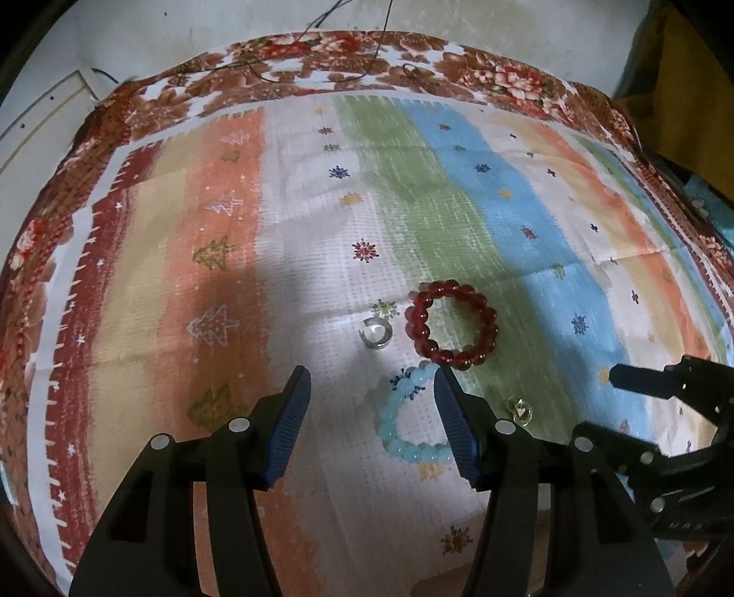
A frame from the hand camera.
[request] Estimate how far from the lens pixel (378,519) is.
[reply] 135 millimetres.
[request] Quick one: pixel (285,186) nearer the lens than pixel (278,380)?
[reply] Nope.
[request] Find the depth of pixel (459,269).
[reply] 239 millimetres.
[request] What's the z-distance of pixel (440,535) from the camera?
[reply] 132 millimetres.
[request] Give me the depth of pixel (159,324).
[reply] 182 millimetres.
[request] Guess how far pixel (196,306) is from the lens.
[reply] 194 millimetres.
